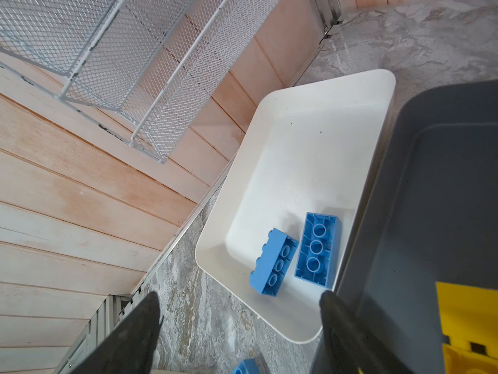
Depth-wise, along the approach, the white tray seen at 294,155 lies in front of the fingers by 22.4 cm.
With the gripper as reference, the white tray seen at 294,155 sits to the right.
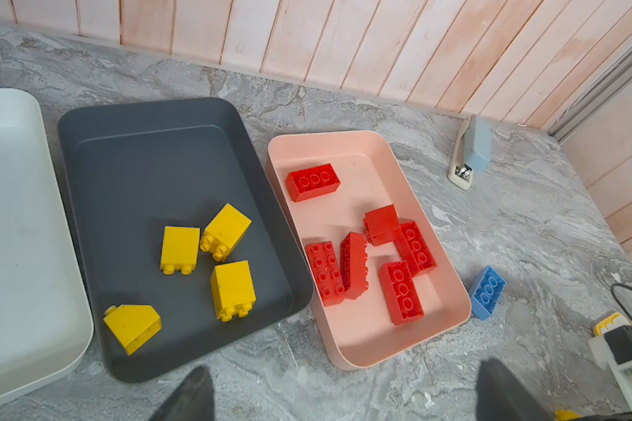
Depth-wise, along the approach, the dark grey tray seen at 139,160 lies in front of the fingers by 33.5 cm.
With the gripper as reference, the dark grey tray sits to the left.
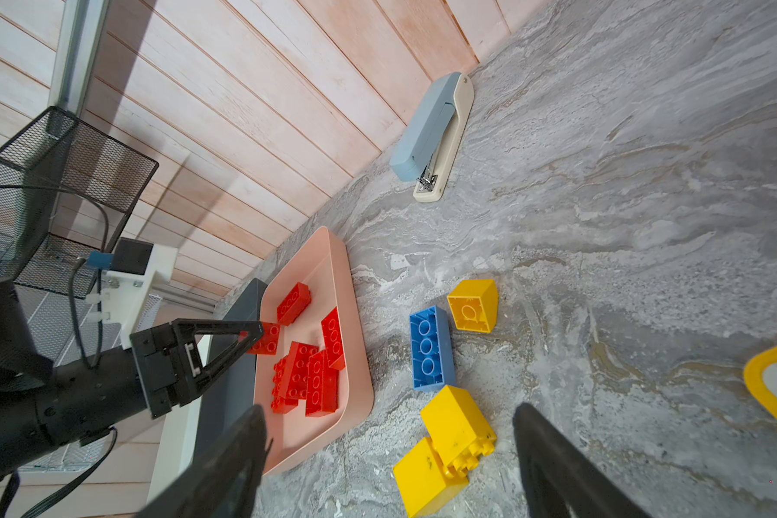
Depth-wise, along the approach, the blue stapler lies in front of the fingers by 29.0 cm.
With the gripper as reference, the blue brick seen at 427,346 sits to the right.
